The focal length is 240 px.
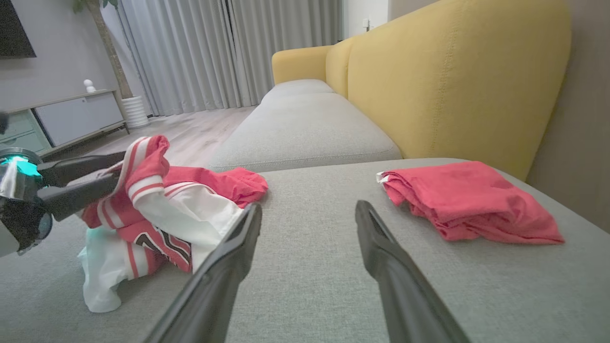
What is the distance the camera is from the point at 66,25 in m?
2.249

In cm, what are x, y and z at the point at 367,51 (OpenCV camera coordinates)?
(27.1, -60.7, 101.2)

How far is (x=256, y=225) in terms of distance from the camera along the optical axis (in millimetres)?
98

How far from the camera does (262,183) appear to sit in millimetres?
348

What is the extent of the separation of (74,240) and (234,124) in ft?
7.969

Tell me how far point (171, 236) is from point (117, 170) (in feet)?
0.267

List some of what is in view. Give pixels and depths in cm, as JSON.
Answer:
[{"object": "yellow backrest", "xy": [452, 71], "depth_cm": 48.8}]

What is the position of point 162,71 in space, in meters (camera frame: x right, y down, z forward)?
(-2.033, -1.705, 3.293)

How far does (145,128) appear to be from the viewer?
2.794 metres

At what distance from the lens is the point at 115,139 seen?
98.09 inches

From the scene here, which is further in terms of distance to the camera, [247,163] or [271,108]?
[271,108]

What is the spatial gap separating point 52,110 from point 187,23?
208.0 centimetres

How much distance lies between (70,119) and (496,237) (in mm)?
2868

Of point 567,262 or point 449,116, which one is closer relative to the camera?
point 567,262

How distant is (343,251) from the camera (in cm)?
24.4

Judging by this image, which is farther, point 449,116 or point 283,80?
point 283,80

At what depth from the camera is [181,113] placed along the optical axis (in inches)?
140.13

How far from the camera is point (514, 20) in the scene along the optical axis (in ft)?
1.423
